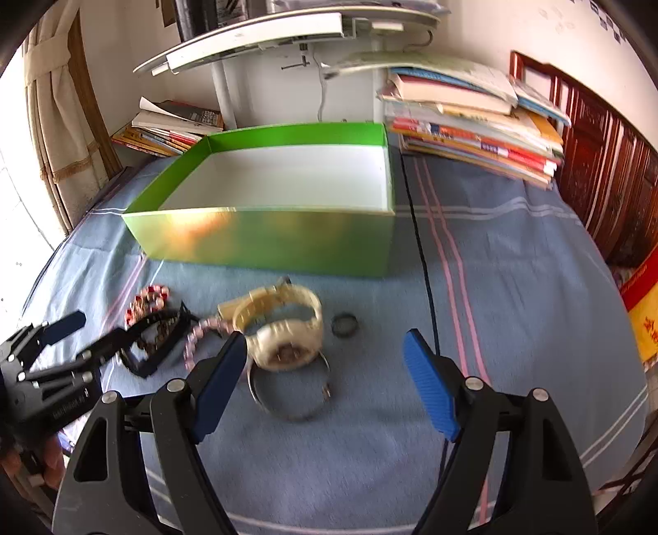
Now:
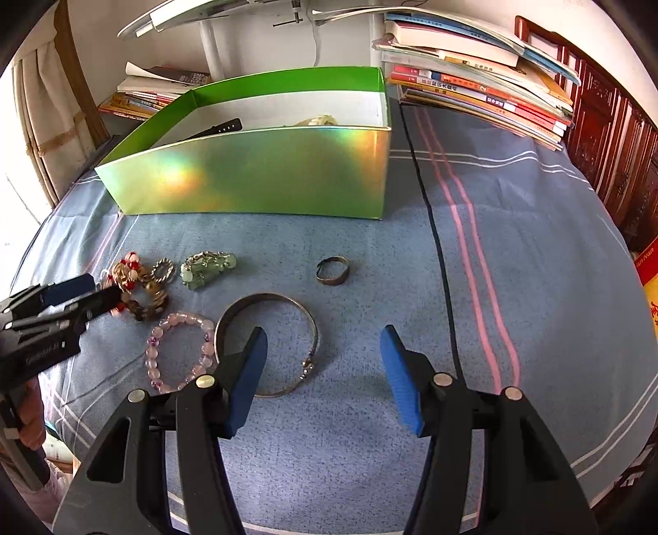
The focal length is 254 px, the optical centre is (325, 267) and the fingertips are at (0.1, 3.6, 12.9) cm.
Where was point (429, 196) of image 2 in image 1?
[426, 255]
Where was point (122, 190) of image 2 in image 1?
[146, 236]
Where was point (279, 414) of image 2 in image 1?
[305, 437]
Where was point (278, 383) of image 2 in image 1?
[301, 411]
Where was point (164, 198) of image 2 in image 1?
[187, 249]
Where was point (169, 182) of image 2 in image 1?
[192, 238]
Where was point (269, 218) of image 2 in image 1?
[288, 275]
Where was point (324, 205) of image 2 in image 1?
[337, 268]
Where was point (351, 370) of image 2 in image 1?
[359, 402]
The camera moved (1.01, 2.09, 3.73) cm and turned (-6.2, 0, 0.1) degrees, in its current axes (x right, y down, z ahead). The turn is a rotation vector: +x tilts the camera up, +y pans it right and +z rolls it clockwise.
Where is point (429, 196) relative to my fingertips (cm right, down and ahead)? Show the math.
Same point in image 1: (426, 255)
Lens distortion: too large to triangulate
Depth ~ 19.1 cm
Right of the camera ~ 8.6 cm
Down from the camera ~ -5.8 cm
Offset = (right, down, depth) - fingertips = (8.6, -5.8, 19.1) - (0.1, 3.6, 12.9) = (8.5, -9.4, 6.2) cm
Between the fingers? no
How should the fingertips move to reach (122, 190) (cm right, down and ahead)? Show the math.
Same point in image 1: (146, 236)
Lens distortion: too large to triangulate
Depth ~ 18.4 cm
Right of the camera ~ -20.3 cm
Down from the camera ~ -7.7 cm
Offset = (right, down, depth) - fingertips = (-20.3, -7.7, 18.4) - (0.1, 3.6, 12.9) = (-20.4, -11.3, 5.5) cm
Between the fingers? no
